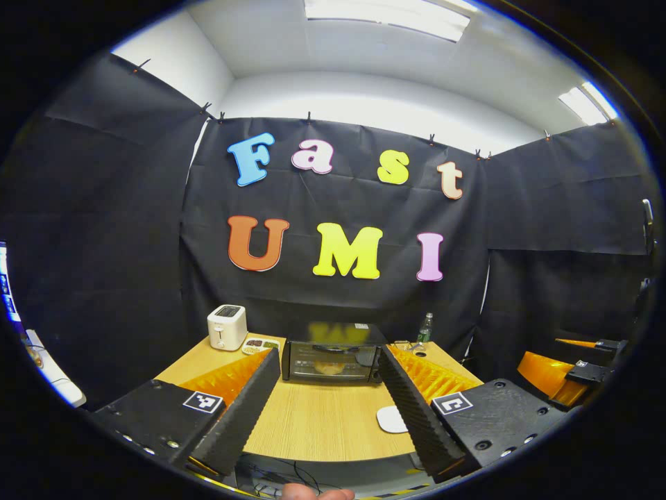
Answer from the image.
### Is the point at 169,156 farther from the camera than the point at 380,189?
No

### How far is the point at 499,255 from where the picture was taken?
Approx. 97.9 centimetres

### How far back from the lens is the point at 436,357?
Approx. 75.7 centimetres

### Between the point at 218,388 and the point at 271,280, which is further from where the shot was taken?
The point at 271,280

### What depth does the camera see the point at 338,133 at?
Approx. 110.3 centimetres

